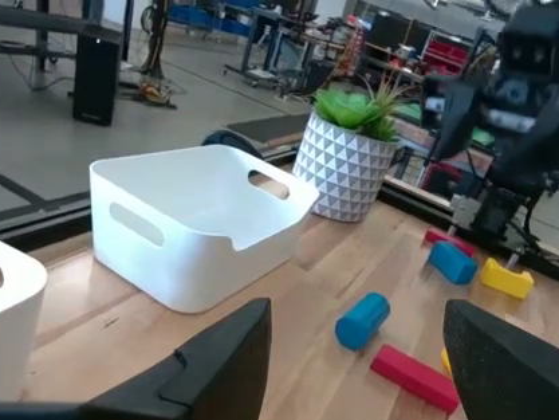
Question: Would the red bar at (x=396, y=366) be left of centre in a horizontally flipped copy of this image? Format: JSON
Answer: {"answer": "yes"}

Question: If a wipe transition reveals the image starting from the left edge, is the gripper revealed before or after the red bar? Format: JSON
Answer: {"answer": "before"}

